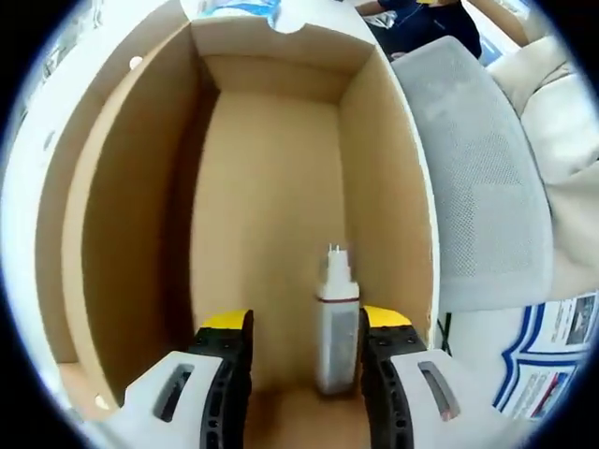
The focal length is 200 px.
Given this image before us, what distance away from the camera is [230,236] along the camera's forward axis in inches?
5.43

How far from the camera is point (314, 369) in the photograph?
133 millimetres

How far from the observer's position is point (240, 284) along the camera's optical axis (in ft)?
0.44

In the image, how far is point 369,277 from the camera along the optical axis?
127 mm

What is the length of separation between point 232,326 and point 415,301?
92 millimetres

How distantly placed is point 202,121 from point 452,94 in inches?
13.88

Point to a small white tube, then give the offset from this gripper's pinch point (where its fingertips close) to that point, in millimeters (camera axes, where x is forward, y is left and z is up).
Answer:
[335, 323], offset (-5, -22, -17)

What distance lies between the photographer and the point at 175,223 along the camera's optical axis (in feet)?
0.41

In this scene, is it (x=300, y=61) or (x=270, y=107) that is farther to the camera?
(x=270, y=107)

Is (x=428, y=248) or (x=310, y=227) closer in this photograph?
(x=428, y=248)

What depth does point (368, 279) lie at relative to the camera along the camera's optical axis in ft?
0.42

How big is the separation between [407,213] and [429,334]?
6.5cm

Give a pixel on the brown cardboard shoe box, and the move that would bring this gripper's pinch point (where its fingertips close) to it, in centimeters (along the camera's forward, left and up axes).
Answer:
(393, 168), offset (-1.6, -5.5, 8.3)

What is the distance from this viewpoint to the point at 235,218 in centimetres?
14.1

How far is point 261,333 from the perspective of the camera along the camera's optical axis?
0.429 ft

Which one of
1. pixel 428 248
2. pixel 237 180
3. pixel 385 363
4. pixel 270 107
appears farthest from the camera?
pixel 270 107

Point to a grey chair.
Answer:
(487,186)

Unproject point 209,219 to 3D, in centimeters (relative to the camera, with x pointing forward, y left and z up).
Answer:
(13.5, 7.3, 0.2)

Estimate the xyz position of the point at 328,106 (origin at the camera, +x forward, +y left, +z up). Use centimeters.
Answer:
(18.6, -2.3, 12.6)

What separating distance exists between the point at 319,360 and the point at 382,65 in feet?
0.72
